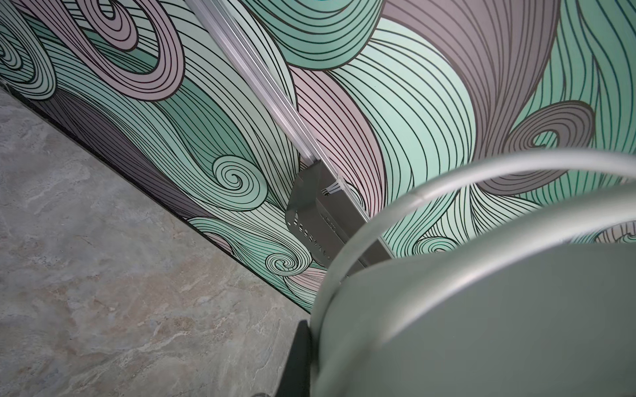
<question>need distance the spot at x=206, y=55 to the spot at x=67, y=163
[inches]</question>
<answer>13.2 inches</answer>
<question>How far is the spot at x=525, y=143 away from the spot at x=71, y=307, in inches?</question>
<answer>31.3 inches</answer>
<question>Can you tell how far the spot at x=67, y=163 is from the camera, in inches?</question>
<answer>16.4 inches</answer>
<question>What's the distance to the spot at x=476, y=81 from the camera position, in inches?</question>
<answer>13.1 inches</answer>
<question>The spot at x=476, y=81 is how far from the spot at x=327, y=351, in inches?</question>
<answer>16.5 inches</answer>
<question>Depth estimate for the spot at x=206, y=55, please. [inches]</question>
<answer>13.9 inches</answer>
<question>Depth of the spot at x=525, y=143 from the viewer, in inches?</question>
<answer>15.1 inches</answer>
